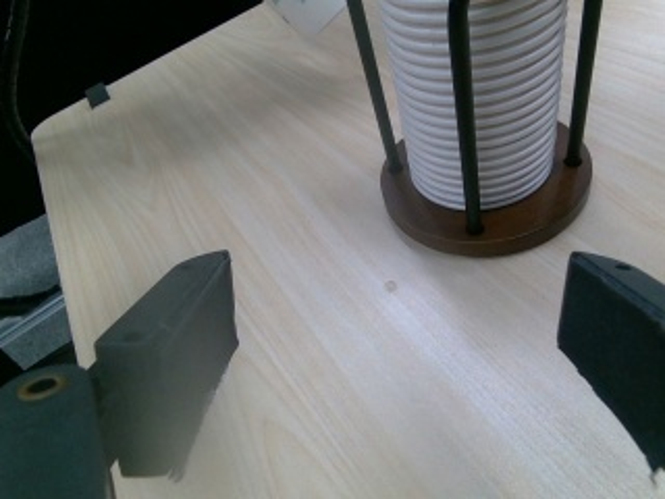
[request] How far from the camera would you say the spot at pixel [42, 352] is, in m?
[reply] Roughly 1.139 m from the viewpoint.
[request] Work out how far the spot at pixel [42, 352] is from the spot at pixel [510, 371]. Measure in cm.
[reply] Straight line: 125.5 cm.
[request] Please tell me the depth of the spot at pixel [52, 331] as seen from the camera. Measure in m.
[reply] 1.176 m, roughly.
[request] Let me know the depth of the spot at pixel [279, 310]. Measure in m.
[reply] Somewhere near 0.228 m.
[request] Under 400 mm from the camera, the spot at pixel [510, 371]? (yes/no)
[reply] Yes.
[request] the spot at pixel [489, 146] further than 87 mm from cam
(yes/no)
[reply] Yes.
